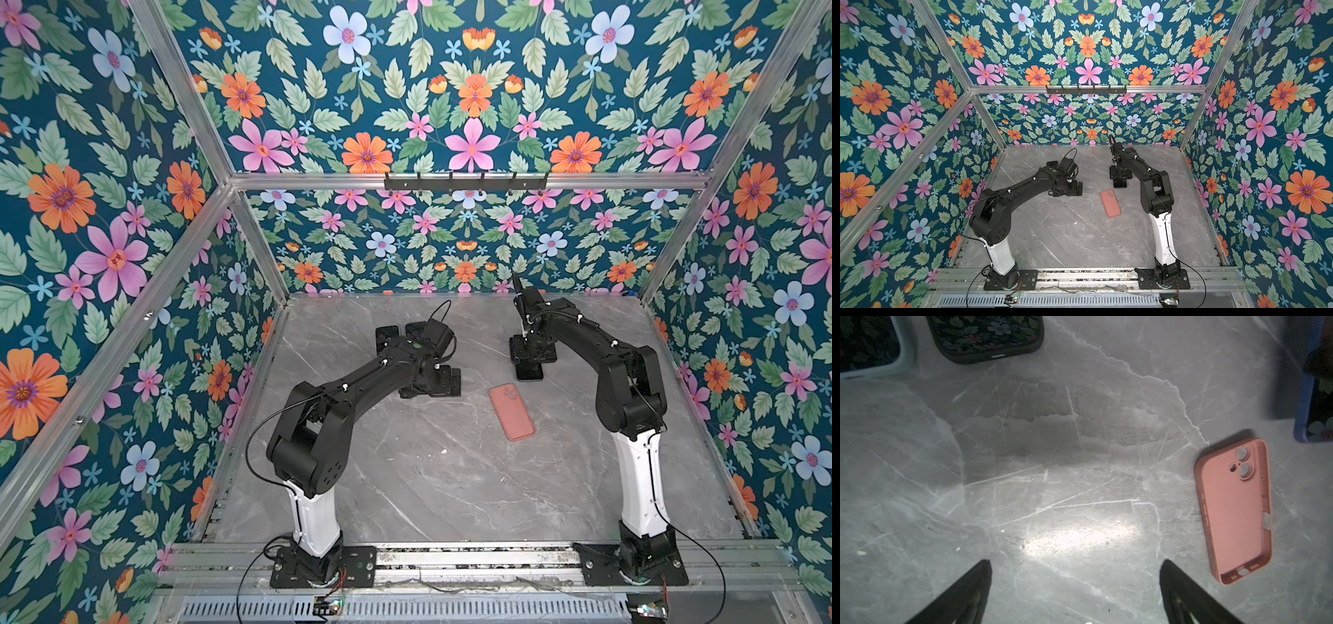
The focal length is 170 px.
1. Is the case at pixel 1235,508 sitting left or right of the fingertips?
right
2. If the hand keeps moving straight where it points, how far until the fingertips are level with the case at pixel 1235,508?
3.6 inches
